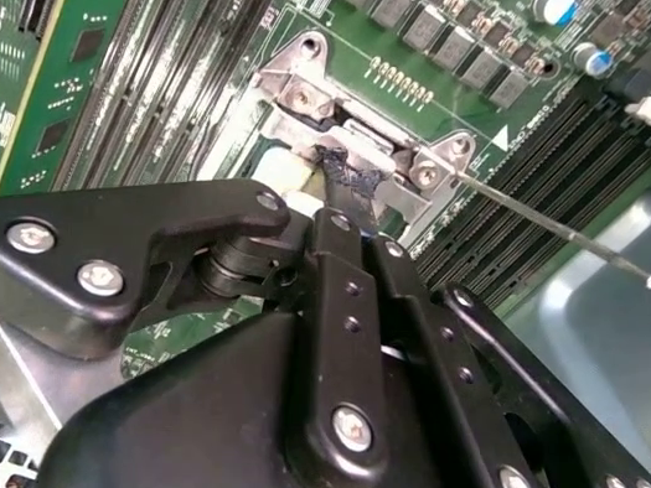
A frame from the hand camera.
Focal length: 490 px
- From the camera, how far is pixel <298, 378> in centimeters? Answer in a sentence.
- Pixel <298, 378> is at a depth of 7.2 centimetres.
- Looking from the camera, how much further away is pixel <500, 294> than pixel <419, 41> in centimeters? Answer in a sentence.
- Relative to pixel <419, 41>, pixel <500, 294> is further back by 5.7 centimetres.
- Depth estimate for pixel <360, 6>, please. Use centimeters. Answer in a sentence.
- Looking through the camera, pixel <360, 6> is about 12.7 centimetres away.
